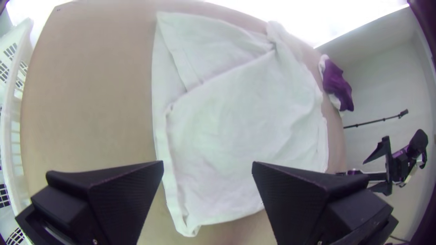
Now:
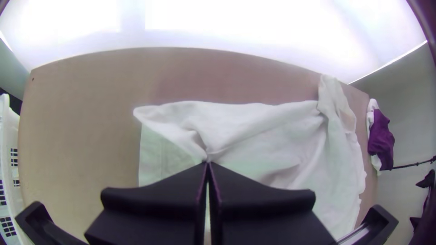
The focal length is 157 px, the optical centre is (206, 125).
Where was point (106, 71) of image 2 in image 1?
[128, 1]
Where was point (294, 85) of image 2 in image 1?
[247, 23]
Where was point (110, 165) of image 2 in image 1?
[131, 43]
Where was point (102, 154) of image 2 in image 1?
[125, 38]
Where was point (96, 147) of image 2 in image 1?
[120, 34]
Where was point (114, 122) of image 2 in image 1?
[135, 23]
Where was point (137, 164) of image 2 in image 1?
[151, 42]
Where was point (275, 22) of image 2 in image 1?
out of view
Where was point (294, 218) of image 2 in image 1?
on the gripper
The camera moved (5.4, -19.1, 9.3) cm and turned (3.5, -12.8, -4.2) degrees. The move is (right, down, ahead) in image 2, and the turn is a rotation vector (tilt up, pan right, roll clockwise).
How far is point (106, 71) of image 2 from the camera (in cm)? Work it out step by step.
Same point in image 1: (128, 1)
Lens distortion: too large to triangulate
Estimated depth ≈ 19.1 cm
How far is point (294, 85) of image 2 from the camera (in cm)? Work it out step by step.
Same point in image 1: (247, 23)
Lens distortion: too large to triangulate
Estimated depth ≈ 27.3 cm
